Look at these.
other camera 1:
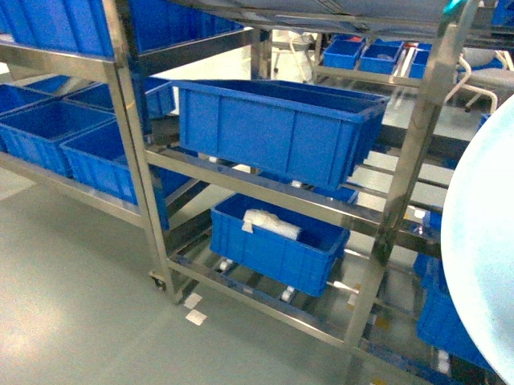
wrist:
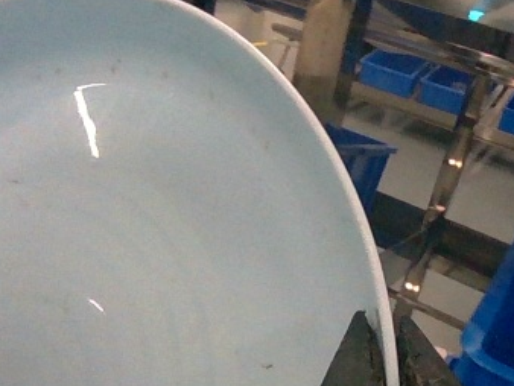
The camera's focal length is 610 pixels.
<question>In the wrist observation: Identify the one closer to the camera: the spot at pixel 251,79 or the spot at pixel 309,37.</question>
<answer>the spot at pixel 251,79</answer>
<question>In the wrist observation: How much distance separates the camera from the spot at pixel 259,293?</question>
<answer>about 12 centimetres</answer>
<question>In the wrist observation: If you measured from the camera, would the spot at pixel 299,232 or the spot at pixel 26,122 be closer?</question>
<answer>the spot at pixel 299,232</answer>
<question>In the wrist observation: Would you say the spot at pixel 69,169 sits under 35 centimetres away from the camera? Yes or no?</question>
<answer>yes</answer>
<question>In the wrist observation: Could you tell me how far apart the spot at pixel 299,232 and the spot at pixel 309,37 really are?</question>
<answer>about 38 centimetres</answer>
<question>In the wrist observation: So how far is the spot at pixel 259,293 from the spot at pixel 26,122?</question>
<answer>about 8 centimetres</answer>
